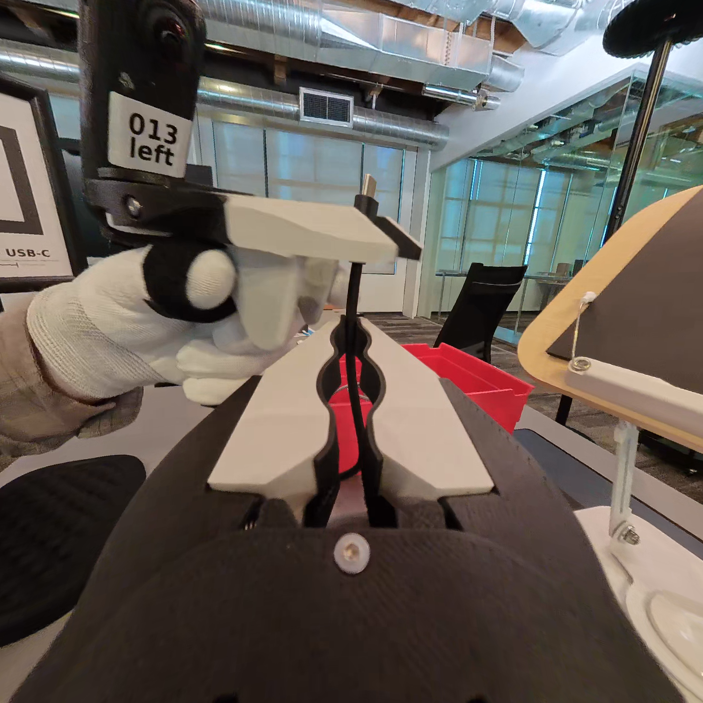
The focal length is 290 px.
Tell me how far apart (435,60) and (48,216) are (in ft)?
11.805

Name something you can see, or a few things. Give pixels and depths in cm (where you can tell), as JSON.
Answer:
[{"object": "red bin", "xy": [475, 376], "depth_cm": 46.4}, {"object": "black cable", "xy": [353, 384]}]

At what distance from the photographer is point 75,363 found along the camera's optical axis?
166 mm

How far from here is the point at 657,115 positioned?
2.891m

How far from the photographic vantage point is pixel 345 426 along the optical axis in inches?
12.31

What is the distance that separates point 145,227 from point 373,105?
5.323 m

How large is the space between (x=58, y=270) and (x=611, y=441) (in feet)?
8.261

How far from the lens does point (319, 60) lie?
8.951ft

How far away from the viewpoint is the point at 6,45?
2.938 meters

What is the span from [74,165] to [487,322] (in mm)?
4025

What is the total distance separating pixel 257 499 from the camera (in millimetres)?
62

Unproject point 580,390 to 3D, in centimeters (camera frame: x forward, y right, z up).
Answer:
(21.8, 16.9, -2.9)

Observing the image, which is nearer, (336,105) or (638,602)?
(638,602)

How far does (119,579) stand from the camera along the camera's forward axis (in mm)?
49

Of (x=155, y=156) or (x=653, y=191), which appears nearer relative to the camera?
(x=155, y=156)

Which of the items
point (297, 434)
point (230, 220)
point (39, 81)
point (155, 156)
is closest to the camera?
point (297, 434)

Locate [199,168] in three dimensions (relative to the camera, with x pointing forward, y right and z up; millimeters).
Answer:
(3020, -1562, 1873)

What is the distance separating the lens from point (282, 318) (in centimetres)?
11.4
